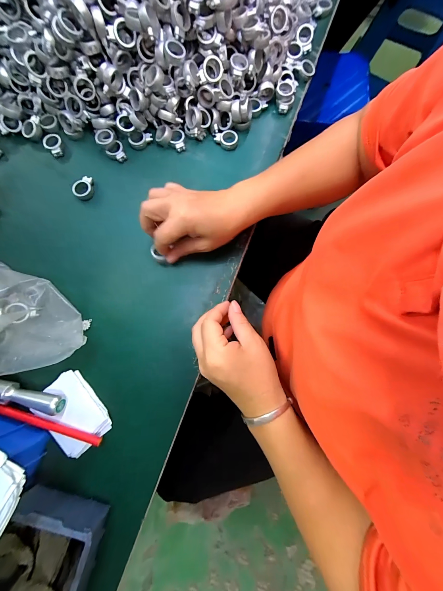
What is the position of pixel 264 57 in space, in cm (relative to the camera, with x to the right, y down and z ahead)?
(6.1, -33.6, 33.0)

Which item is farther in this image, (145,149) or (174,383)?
(145,149)

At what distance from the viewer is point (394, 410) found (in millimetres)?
129

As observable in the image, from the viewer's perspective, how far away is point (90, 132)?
35.7 centimetres

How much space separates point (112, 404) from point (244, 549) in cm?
99.8

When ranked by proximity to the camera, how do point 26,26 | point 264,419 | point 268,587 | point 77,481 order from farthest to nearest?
point 268,587, point 26,26, point 77,481, point 264,419

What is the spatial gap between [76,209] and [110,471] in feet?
1.11

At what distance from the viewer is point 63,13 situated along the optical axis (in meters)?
0.28

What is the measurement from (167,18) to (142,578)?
1.45 m

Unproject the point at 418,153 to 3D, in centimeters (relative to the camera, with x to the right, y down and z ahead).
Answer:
(13.1, -9.5, 15.6)

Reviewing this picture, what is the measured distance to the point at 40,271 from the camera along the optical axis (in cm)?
30.5

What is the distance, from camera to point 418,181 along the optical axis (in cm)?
15.1

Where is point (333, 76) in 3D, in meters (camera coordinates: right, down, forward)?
(0.340, -0.666, 0.710)

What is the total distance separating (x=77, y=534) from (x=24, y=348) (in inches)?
7.56

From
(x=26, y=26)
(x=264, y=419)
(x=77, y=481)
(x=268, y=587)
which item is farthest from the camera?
(x=268, y=587)

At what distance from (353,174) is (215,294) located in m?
0.22

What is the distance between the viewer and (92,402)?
27.6cm

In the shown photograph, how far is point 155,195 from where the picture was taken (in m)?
0.27

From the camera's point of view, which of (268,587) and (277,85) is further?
(268,587)

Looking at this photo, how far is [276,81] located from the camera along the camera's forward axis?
1.141 feet

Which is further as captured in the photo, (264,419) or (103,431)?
(103,431)

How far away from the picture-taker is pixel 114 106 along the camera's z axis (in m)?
0.35

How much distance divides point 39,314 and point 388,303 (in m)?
0.36
